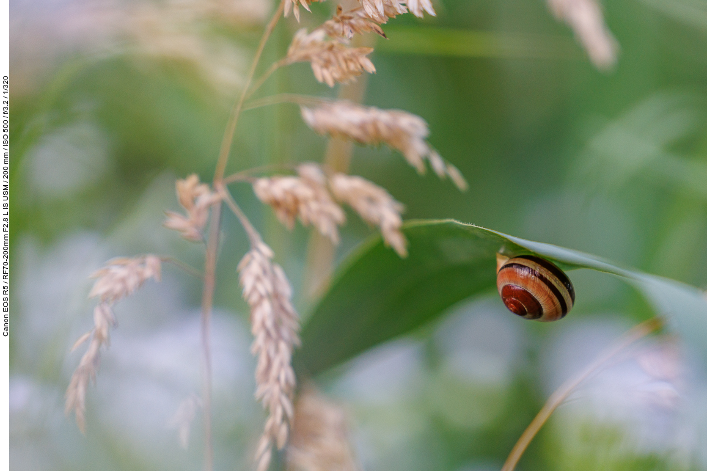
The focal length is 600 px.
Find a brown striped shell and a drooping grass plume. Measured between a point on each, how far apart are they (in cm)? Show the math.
Brown striped shell: at (534, 288), depth: about 13.9 cm
Drooping grass plume: at (104, 320), depth: about 12.9 cm
Gap in the image plane: about 9.5 cm
Depth gap = 13.9 - 12.9 = 1.0 cm
Total distance = sqrt(gap in the image plane^2 + depth gap^2) = sqrt(9.5^2 + 1.0^2) = 9.6 cm
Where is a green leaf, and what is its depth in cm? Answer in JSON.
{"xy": [469, 272], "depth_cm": 14.7}
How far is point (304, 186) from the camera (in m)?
0.146
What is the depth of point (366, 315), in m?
0.157
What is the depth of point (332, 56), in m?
0.128
